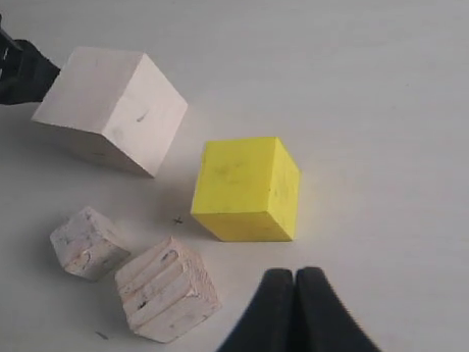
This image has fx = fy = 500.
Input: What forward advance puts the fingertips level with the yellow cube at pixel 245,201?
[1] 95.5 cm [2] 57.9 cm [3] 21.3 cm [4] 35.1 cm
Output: [3]
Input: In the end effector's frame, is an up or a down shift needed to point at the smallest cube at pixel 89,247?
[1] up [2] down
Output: [2]
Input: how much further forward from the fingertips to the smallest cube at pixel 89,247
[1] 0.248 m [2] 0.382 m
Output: [1]
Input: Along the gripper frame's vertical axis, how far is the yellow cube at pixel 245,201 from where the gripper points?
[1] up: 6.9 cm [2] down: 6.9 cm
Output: [2]
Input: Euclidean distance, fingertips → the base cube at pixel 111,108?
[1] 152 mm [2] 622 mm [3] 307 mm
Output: [3]
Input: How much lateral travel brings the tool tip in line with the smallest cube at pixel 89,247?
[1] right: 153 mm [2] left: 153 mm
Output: [2]
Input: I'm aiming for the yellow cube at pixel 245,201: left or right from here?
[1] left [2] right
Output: [1]
